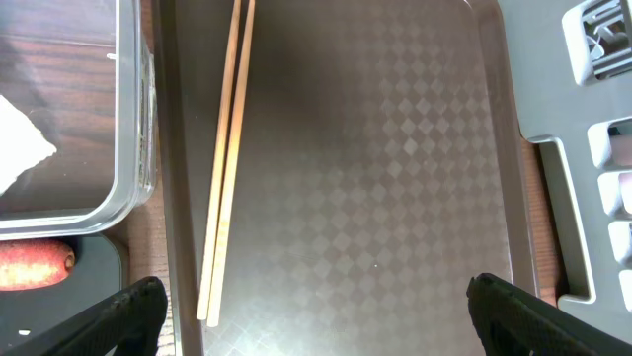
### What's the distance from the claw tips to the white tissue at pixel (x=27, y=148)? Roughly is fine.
About 8 in from the white tissue at pixel (x=27, y=148).

